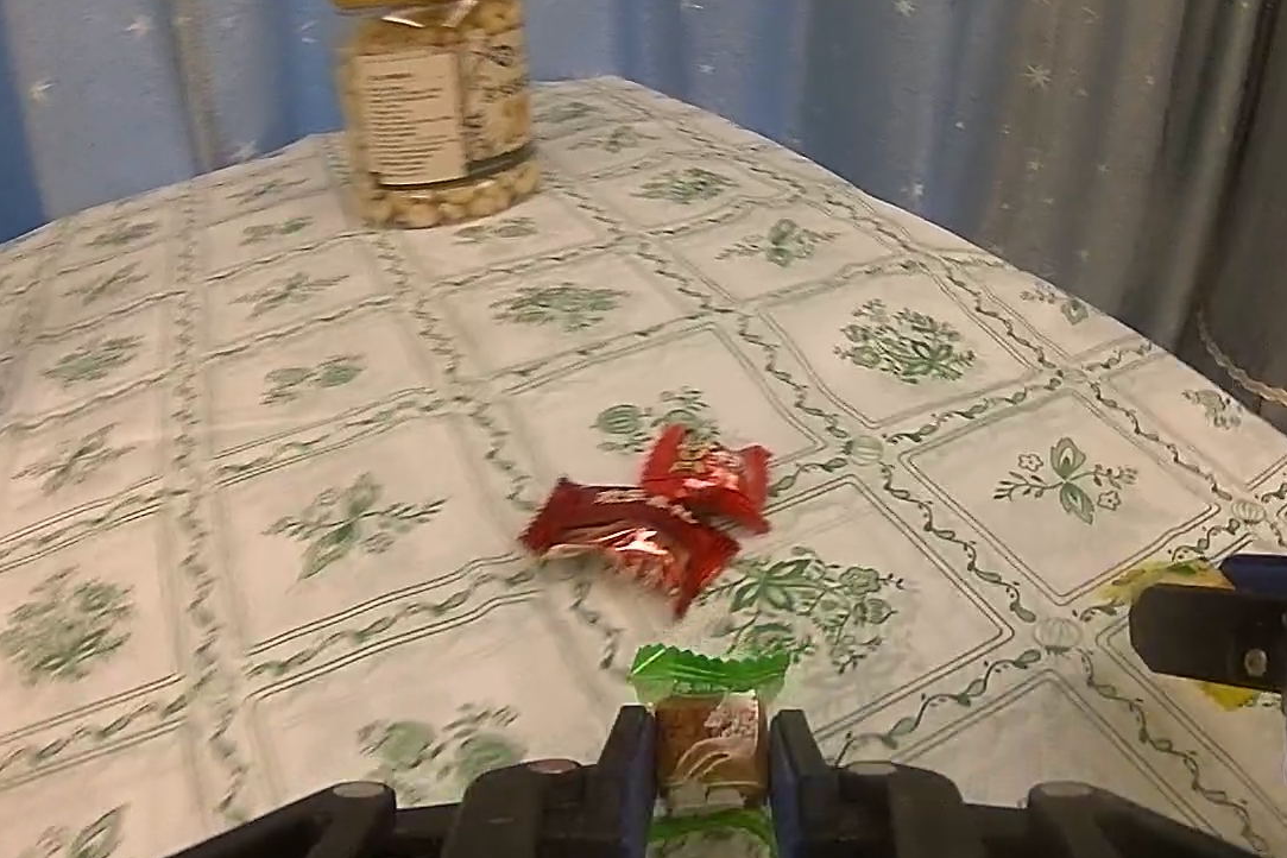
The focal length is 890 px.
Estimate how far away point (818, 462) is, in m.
0.273
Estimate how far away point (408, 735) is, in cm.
19.5
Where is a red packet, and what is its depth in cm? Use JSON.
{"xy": [723, 483], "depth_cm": 24.3}
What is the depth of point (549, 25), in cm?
60.9
